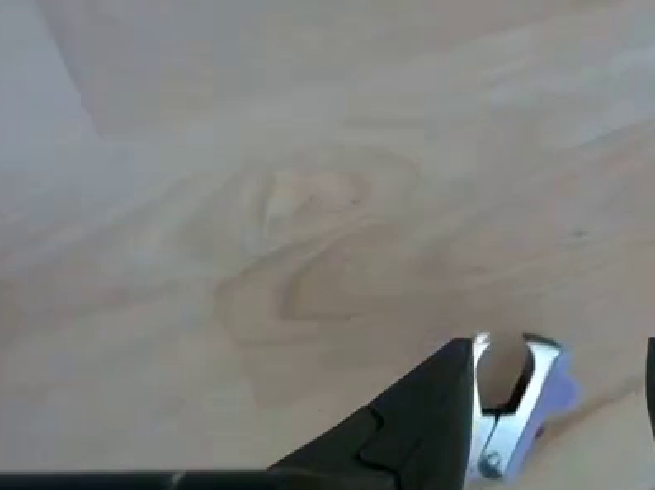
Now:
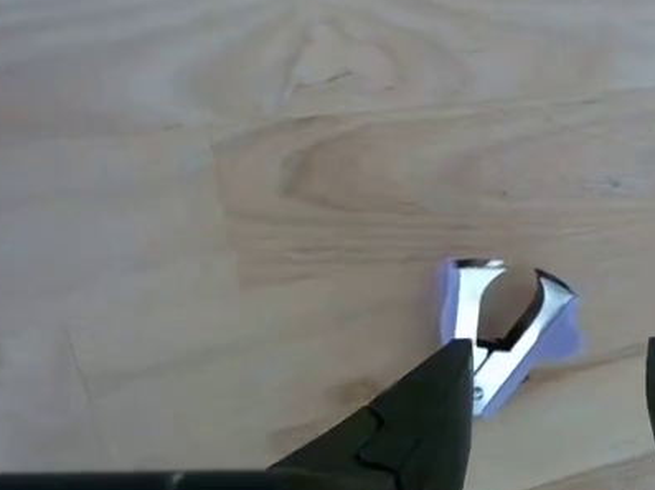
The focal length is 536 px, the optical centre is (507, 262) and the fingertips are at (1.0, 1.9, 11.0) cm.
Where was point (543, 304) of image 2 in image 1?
[535, 364]
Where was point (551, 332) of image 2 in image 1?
[549, 388]
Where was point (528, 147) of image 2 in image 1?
[492, 222]
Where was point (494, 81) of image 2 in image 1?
[446, 172]
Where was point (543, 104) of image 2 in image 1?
[495, 181]
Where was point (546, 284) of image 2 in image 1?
[534, 346]
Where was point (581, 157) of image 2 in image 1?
[543, 218]
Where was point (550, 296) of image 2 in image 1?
[540, 355]
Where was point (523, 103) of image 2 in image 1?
[477, 183]
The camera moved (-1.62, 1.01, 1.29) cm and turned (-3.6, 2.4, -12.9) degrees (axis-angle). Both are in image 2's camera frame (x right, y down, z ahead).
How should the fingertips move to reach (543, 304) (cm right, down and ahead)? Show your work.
Same point in image 1: (535, 364)
Lens distortion: small
Without the rotation = (535, 364) rotated by (3.6, -2.4, 12.9) degrees = (493, 331)
Shift in x = 493 - 543 = -50 px
Pixels from centre = 493 - 507 = -14 px
Depth = (focal length * move right - pixels from centre * move ahead) / shift = (536 * (-1.62) - (-14) * 1.29) / (-50) = (-868.32 - (-18.06)) / (-50) = -850.26 / (-50) = 17.0 cm
Right of the camera = (x - centre x) * depth / focal length = (543 - 507) * 17.0 / 536 = 1.1 cm
Down from the camera = (y - centre y) * depth / focal length = (304 - 262) * 17.0 / 536 = 1.3 cm
Offset = (right, down, depth) - fingertips = (1.1, 1.3, 17.0) - (1.0, 1.9, 11.0) = (0.1, -0.6, 6.0) cm
Would the fingertips close on that exact spot? no
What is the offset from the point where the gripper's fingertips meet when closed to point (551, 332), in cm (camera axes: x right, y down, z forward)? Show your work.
Same point in image 1: (549, 388)
Lens distortion: small
Without the rotation = (549, 388) rotated by (3.6, -2.4, 12.9) degrees = (501, 357)
Shift in x = 501 - 551 = -50 px
Pixels from centre = 501 - 507 = -6 px
Depth = (focal length * move right - pixels from centre * move ahead) / shift = (536 * (-1.62) - (-6) * 1.29) / (-50) = (-868.32 - (-7.74)) / (-50) = -860.58 / (-50) = 17.2 cm
Right of the camera = (x - centre x) * depth / focal length = (551 - 507) * 17.2 / 536 = 1.4 cm
Down from the camera = (y - centre y) * depth / focal length = (332 - 262) * 17.2 / 536 = 2.2 cm
Offset = (right, down, depth) - fingertips = (1.4, 2.2, 17.2) - (1.0, 1.9, 11.0) = (0.4, 0.3, 6.2) cm
Would the fingertips close on that exact spot? no
